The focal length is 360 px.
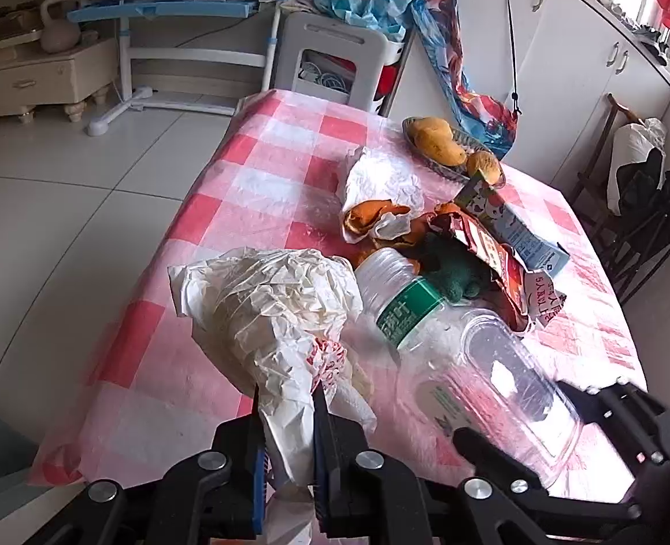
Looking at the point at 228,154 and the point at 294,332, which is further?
the point at 228,154

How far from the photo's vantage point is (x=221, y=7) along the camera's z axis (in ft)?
2.249

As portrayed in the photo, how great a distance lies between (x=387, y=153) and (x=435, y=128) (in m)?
0.086

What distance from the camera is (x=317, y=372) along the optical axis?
110mm

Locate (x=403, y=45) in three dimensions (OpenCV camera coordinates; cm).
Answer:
(25.6, -76.4, 101.3)

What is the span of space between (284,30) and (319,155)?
96.1 cm

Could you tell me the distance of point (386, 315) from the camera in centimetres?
18.6

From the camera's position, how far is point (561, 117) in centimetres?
112.6

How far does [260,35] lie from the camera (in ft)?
3.703

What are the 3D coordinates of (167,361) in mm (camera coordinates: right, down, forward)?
(-88, 47, 169)

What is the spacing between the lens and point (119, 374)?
15.4 centimetres

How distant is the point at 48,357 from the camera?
0.511 meters

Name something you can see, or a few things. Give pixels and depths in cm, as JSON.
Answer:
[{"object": "pink checked table", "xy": [274, 157], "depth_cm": 32.8}, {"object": "green label", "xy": [402, 302], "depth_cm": 18.5}, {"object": "crumpled white plastic bag", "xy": [280, 319], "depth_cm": 10.7}]

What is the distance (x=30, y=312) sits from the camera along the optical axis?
552 millimetres

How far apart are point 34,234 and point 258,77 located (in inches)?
41.26

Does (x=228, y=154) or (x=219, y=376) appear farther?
(x=228, y=154)

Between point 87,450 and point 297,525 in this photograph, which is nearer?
point 297,525

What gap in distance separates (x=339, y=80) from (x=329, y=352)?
3.932 feet
